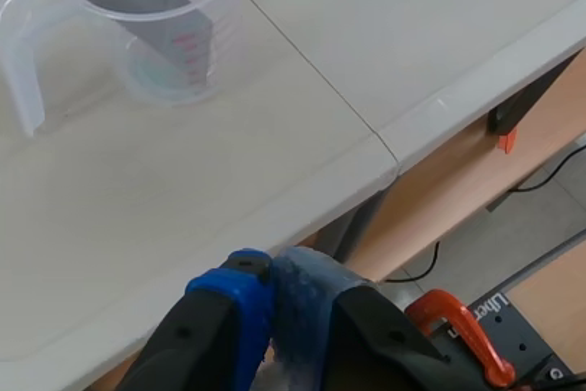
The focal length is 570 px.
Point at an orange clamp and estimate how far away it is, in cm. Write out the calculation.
Position in the image: (462, 332)
Opposite edges: (421, 296), (510, 384)
Apparent span = sqrt((510 - 421)**2 + (384 - 296)**2) = 125 px
Physical span ~ 10.6 cm
Distance = focal length * physical span / apparent span = 570 * 10.6 / 125 = 48.3 cm
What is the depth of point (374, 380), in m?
0.088
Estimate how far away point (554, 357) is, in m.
0.484
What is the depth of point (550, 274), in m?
0.517
